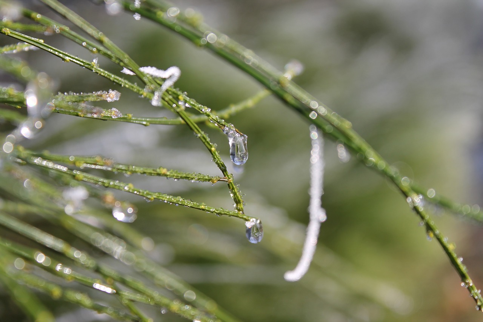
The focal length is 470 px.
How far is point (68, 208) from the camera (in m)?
0.099
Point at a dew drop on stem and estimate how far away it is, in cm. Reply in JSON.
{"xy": [237, 146], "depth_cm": 7.1}
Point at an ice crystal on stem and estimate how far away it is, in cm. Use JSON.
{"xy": [159, 74], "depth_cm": 7.3}
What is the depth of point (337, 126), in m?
0.085
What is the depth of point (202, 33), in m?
0.091
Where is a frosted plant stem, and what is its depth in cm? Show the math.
Position in the image: (126, 186)
Endpoints: (16, 155), (252, 217)
Size in pixels = √((252 − 16)² + (217 − 155)²) = 244 px
Actual size ≈ 3.5 cm
Depth = focal length × actual size / size in pixels = 470 × 3.5 / 244 = 6.7 cm
